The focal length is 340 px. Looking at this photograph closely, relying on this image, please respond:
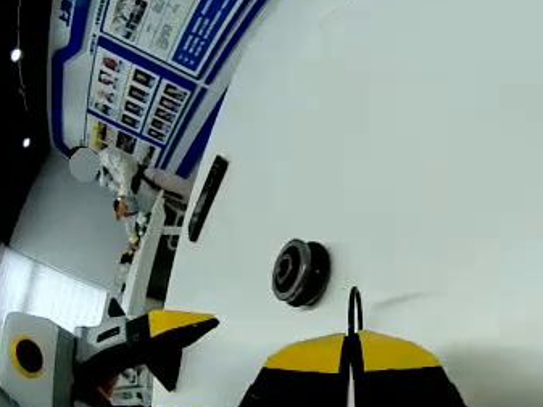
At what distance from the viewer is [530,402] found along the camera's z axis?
74 mm

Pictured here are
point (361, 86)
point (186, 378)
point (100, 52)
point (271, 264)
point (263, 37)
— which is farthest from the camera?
point (100, 52)

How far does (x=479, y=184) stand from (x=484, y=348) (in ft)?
0.231

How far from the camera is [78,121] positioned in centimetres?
335.9

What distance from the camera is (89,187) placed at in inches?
156.27

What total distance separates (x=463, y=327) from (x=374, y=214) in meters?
0.089

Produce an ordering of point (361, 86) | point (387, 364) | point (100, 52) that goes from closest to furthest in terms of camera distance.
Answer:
point (387, 364)
point (361, 86)
point (100, 52)

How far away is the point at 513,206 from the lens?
108 mm

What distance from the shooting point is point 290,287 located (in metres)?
0.208

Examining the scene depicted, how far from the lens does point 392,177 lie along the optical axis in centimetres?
18.4

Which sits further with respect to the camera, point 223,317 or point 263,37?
point 263,37

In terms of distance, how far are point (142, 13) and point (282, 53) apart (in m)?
2.256

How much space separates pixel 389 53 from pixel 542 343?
0.230 meters

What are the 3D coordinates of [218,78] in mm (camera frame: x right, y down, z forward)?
(-473, -1013, 2678)

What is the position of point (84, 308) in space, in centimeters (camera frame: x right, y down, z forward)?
(-226.3, 123.7, 348.5)

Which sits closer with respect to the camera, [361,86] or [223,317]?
[361,86]

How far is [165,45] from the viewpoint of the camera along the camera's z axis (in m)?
2.439

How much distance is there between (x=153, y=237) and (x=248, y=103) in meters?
1.560

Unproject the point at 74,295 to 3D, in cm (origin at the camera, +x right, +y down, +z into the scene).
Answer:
(-238.6, 109.8, 348.6)

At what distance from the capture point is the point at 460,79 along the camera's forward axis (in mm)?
157

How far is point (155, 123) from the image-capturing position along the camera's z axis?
10.470 ft

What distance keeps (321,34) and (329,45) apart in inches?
2.53

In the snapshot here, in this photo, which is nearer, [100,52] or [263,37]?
[263,37]
